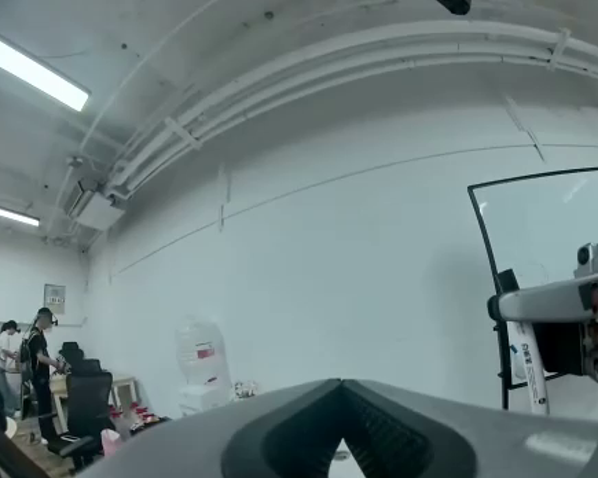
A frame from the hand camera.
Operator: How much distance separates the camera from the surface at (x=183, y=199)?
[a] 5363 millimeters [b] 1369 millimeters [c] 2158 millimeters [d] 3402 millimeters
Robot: [c] 2158 millimeters
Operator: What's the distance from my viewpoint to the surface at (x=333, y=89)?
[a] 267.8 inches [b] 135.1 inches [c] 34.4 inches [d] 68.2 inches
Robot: [d] 68.2 inches
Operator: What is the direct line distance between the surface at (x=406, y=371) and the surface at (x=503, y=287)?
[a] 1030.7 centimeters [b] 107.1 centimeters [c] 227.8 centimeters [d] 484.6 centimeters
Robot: [b] 107.1 centimeters
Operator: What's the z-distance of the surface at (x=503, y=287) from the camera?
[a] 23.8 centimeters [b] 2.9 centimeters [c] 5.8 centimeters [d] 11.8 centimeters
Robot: [d] 11.8 centimeters
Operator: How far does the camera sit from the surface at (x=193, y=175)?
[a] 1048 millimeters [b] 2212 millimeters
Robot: [b] 2212 millimeters
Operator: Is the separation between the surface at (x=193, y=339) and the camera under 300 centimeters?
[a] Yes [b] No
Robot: [a] Yes
